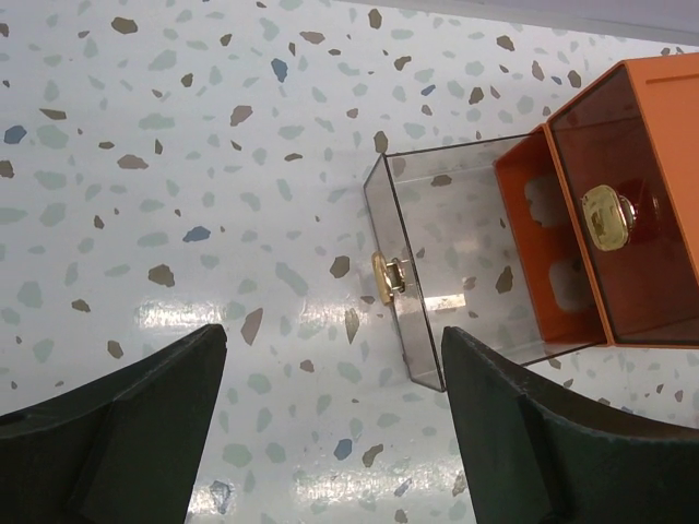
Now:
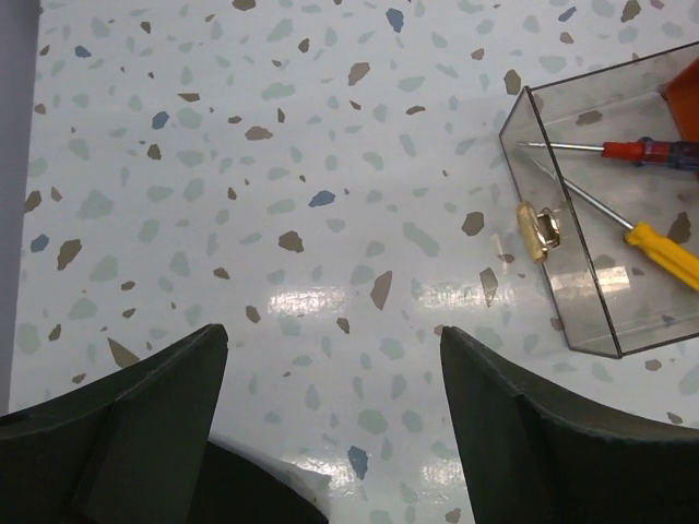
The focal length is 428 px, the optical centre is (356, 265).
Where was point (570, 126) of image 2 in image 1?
[426, 185]
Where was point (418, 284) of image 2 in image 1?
[287, 321]
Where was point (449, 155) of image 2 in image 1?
[322, 202]
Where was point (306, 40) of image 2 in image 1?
[189, 75]
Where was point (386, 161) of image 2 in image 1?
[262, 202]
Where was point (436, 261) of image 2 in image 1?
[305, 300]
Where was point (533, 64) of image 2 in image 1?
[398, 129]
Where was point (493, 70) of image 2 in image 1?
[364, 129]
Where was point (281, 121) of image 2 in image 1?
[158, 153]
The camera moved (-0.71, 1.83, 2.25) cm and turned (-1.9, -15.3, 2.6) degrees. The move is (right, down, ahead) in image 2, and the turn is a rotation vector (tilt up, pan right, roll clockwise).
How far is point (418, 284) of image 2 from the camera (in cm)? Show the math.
In image 1: (287, 321)
Lens distortion: small
Corrected for the turn = (287, 321) rotated by (1.9, 15.3, -2.6) degrees = (404, 307)
Shift in y = 307 − 284 = 23 px
Pixels from centre = 307 − 265 = 42 px
Depth = (focal length × move down − pixels from centre × move ahead) ÷ shift = (428 × 1.83 − 42 × 2.25) ÷ 23 = (783.24 − 94.5) ÷ 23 = 688.74 ÷ 23 = 29.9 cm
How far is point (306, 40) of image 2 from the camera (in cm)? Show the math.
In image 1: (189, 75)
Lens distortion: small
Corrected for the turn = (189, 75) rotated by (1.9, 15.3, -2.6) degrees = (301, 76)
Shift in y = 76 − 40 = 36 px
Pixels from centre = 76 − 265 = -189 px
Depth = (focal length × move down − pixels from centre × move ahead) ÷ shift = (428 × 1.83 − (-189) × 2.25) ÷ 36 = (783.24 − (-425.25)) ÷ 36 = 1208.49 ÷ 36 = 33.6 cm
